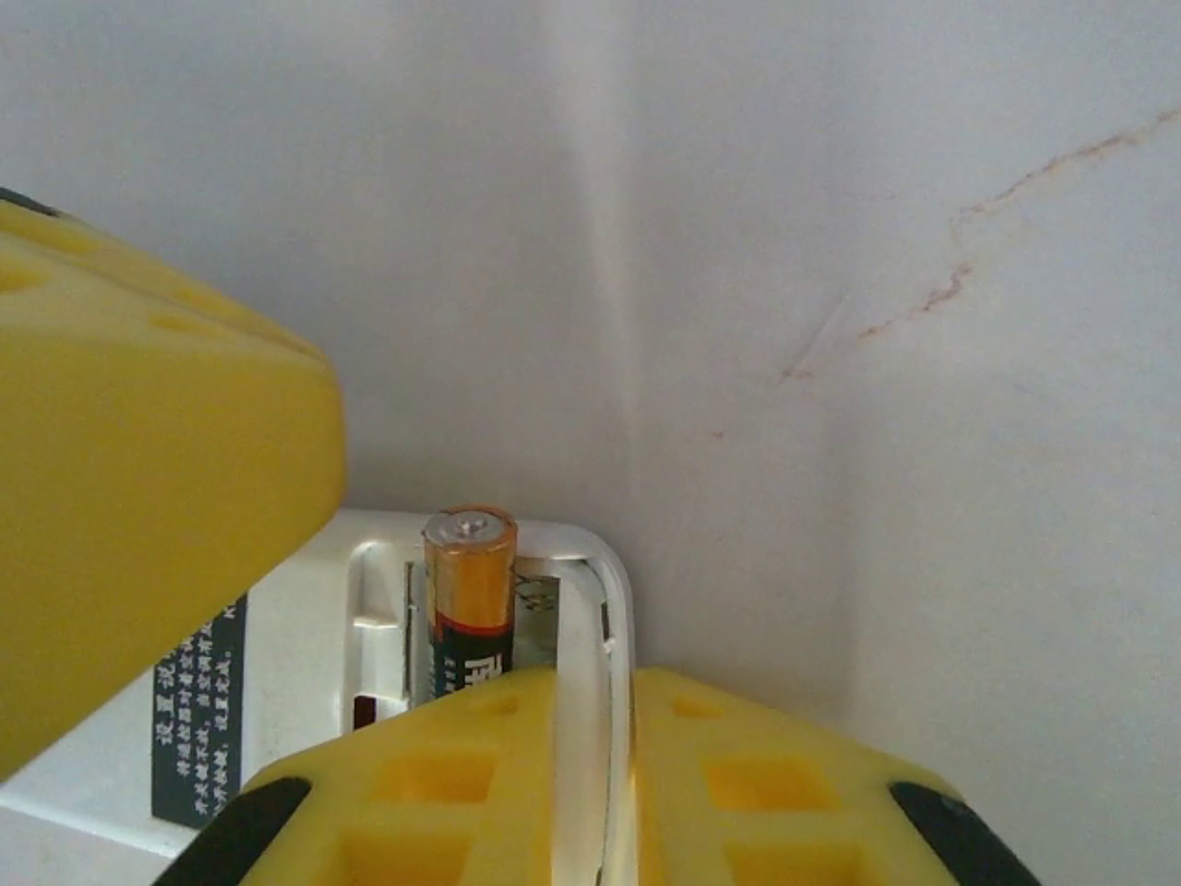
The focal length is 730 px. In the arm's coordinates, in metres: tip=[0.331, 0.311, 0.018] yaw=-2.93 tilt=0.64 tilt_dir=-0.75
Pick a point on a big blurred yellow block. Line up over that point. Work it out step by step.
Big blurred yellow block: at (148, 499)
Where the gripper would land: (597, 702)
Gap right in the image ≈ -0.010 m
Gap up in the image ≈ 0.028 m
Image right, in the arm's axes = (cos(yaw), sin(yaw)) = (cos(-2.93), sin(-2.93)) = (-0.978, -0.210)
Image up, in the arm's axes = (-sin(yaw), cos(yaw)) = (0.210, -0.978)
Move = gap right · image right + gap up · image up = -0.010 · (-0.978, -0.210) + 0.028 · (0.210, -0.978) = (0.016, -0.025) m
Goal = tip + move = (0.331, 0.311) + (0.016, -0.025) = (0.347, 0.286) m
Length of the move = √(0.016² + (-0.025)²) = 0.030 m
Already lined up (within 0.02 m)? 0.030 ≥ 0.02, so no
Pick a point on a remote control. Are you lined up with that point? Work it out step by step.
Remote control: at (277, 683)
Where the gripper would land: (597, 702)
Gap right in the image ≈ -0.038 m
Gap up in the image ≈ 0.002 m
Image right, in the arm's axes = (cos(yaw), sin(yaw)) = (cos(-2.93), sin(-2.93)) = (-0.978, -0.210)
Image up, in the arm's axes = (-sin(yaw), cos(yaw)) = (0.210, -0.978)
Move = gap right · image right + gap up · image up = -0.038 · (-0.978, -0.210) + 0.002 · (0.210, -0.978) = (0.038, 0.006) m
Goal = tip + move = (0.331, 0.311) + (0.038, 0.006) = (0.369, 0.317) m
Length of the move = √(0.038² + 0.006²) = 0.038 m
Lined up (within 0.02 m)? 0.038 ≥ 0.02, so no
